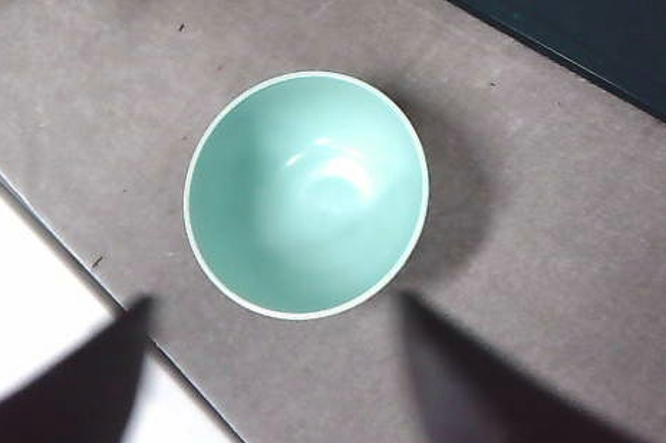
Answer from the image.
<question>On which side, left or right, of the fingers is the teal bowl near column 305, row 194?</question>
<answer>right</answer>
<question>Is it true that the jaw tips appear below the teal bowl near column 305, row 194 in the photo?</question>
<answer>yes</answer>
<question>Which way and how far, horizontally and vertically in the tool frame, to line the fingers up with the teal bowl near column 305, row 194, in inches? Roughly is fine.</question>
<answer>right: 1in, down: 3in</answer>
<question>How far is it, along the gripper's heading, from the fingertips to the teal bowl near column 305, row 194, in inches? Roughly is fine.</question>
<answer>about 9in</answer>
